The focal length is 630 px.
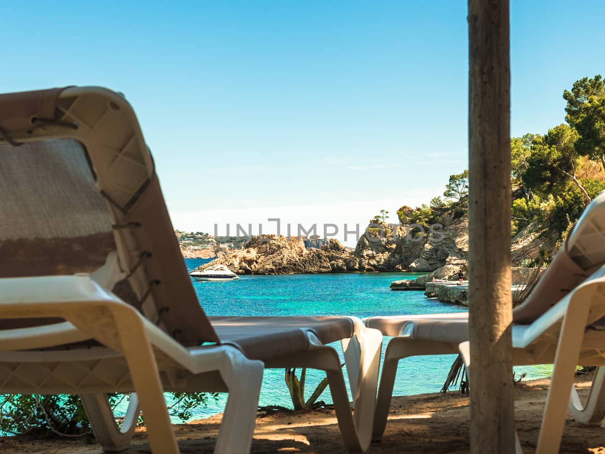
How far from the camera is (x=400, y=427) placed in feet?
13.1

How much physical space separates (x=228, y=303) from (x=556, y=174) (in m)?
24.6

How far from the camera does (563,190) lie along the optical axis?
139ft

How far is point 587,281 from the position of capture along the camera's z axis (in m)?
1.77

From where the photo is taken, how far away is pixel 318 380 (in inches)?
483

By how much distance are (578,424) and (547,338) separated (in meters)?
2.05

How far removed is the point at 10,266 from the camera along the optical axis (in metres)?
1.94

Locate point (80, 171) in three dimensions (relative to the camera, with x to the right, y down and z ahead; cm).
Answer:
(-63, -16, 182)

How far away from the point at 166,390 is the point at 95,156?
0.77 meters

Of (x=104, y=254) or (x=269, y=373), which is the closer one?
(x=104, y=254)

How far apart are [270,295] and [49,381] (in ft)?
169

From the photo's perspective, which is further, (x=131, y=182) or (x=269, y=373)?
(x=269, y=373)

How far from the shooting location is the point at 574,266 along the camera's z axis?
2136 mm

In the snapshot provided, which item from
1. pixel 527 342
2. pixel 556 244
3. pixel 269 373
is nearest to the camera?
pixel 527 342

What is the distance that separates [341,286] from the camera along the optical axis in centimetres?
6152

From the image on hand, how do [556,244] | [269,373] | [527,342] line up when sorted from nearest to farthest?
[527,342]
[269,373]
[556,244]

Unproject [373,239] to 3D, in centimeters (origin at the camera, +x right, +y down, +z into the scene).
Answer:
(901, 161, 7951)

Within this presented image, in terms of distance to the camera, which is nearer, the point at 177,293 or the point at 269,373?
the point at 177,293

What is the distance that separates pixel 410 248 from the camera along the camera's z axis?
248 feet

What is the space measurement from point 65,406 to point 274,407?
177 centimetres

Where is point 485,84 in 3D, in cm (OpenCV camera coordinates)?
(59, -46, 203)

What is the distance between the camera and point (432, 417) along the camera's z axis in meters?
4.39

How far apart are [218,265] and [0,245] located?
7787cm
